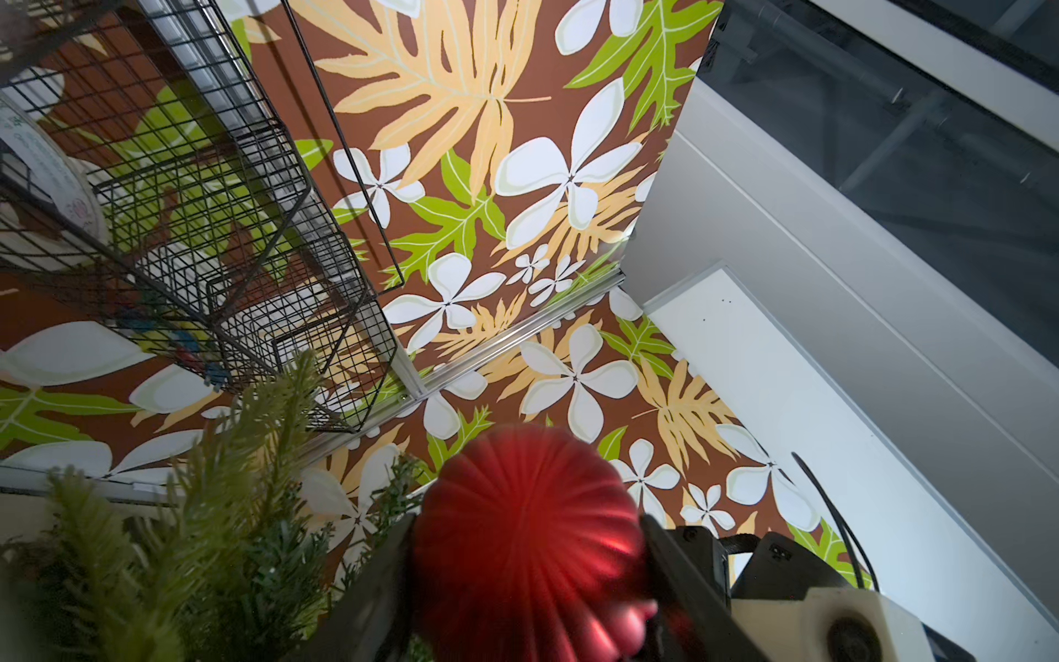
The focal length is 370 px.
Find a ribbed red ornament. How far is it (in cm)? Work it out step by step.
Pixel: (527, 539)
Opposite edges: (413, 543), (644, 543)
Span in pixels = 644 - 413 = 231 px
True span ≈ 4.6 cm
Depth = focal length · true span / span in pixels = 370 · 4.6 / 231 = 7.4 cm
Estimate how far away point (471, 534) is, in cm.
7.1
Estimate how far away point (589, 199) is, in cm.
63.2
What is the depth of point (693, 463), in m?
0.74
